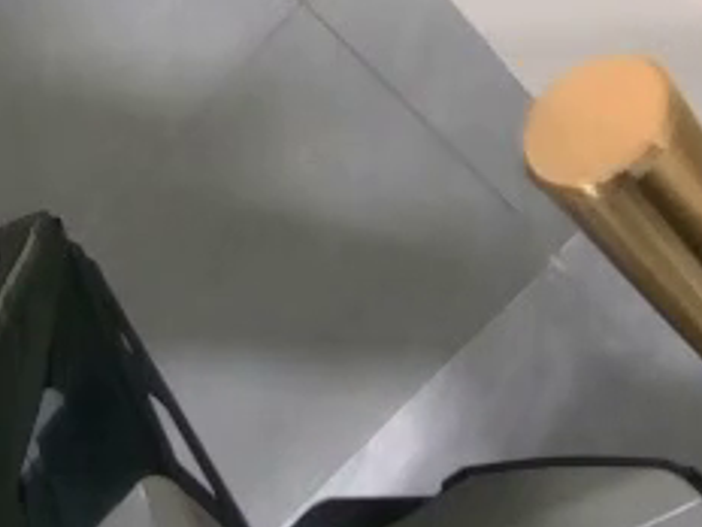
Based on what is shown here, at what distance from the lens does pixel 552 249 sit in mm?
915

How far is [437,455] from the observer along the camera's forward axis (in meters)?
0.992

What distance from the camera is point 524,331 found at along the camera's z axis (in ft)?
3.130

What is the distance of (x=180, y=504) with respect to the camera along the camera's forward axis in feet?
1.635

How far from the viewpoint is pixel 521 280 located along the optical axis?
3.092 ft
